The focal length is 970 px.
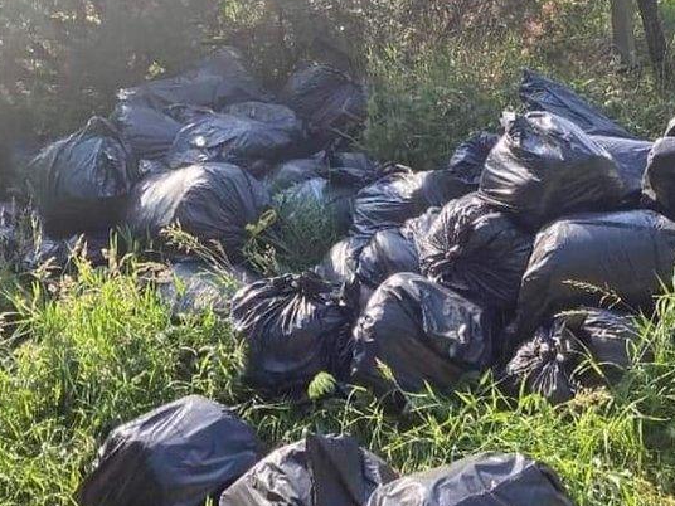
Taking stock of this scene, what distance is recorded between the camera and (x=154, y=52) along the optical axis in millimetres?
5492

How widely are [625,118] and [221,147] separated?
6.07 ft

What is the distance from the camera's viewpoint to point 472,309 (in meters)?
3.10

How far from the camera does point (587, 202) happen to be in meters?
3.14

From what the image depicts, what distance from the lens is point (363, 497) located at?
2524 millimetres

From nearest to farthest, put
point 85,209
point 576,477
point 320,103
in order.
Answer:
point 576,477 < point 85,209 < point 320,103

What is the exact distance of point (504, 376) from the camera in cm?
296

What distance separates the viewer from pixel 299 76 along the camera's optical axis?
17.3 ft

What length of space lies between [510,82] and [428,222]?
137 cm

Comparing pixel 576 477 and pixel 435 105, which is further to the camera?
pixel 435 105

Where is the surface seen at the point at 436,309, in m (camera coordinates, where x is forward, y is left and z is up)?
(3.07, -0.32, -0.18)

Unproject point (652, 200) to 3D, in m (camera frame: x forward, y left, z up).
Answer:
(3.13, -1.05, 0.18)

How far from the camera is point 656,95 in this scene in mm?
4659

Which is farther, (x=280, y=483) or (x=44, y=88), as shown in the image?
(x=44, y=88)

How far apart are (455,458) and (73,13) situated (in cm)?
374

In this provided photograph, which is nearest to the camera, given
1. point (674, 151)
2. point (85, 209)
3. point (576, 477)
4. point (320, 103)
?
point (576, 477)

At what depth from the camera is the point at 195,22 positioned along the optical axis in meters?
5.55

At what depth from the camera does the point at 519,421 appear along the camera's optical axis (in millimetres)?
2716

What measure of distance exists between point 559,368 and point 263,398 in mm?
991

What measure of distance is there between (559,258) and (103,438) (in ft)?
4.98

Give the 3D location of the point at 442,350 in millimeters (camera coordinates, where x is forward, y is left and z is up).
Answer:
(3015, -330, -307)

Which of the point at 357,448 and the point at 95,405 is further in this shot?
the point at 95,405

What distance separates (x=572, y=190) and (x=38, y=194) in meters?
2.36
